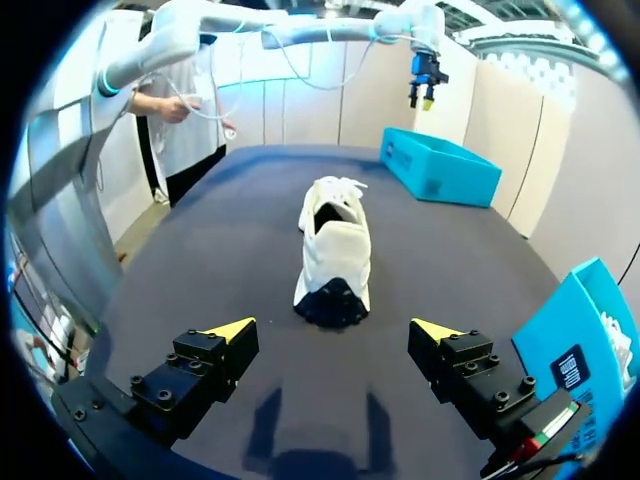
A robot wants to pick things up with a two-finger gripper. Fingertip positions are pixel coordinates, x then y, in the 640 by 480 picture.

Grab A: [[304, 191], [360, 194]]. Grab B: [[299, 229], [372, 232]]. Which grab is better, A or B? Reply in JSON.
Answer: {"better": "B", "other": "slips"}

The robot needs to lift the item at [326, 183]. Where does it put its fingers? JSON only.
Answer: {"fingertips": [[297, 229], [373, 233]]}

